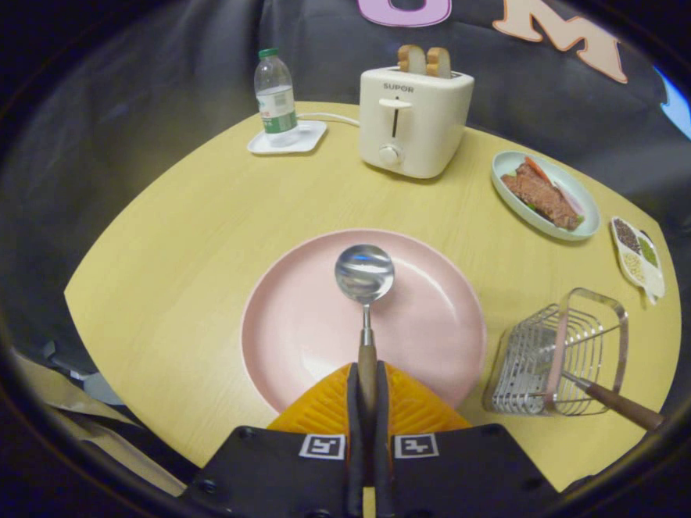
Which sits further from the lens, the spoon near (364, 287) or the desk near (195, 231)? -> the desk
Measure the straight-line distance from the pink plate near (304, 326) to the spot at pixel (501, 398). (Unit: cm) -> 18.3 cm
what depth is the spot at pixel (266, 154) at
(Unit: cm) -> 41.2 cm
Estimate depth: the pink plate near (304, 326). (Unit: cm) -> 22.3 cm
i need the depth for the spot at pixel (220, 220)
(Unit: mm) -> 325 mm
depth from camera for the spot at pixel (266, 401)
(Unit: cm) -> 16.0 cm
